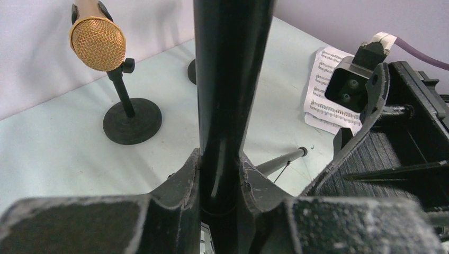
Question: Which direction, right or left from the camera's perspective, does the tan microphone travel if someone pushes it directly away from the sheet-music page?
Answer: Left.

Question: Which horizontal direction in the image must a gripper holding the sheet-music page go to deliver it to the tan microphone, left or right?
Answer: Left.

Question: After applying np.flipud to the image, which would appear higher, the sheet-music page or the tan microphone?
Answer: The sheet-music page.

Question: Were the round-based holder at [128, 130] exchanged with an item placed at the very middle of the picture, in which direction, left or right, would the round-based holder at [128, 130] be carried?
Answer: Right.

Question: Judging sizes from this photo as if everything were the same distance away, would you underestimate or overestimate the size of the sheet-music page relative to the tan microphone?
Answer: Underestimate.

Question: If the camera moved only as far as the tan microphone is away, would it still fall short of the sheet-music page?
Answer: Yes.

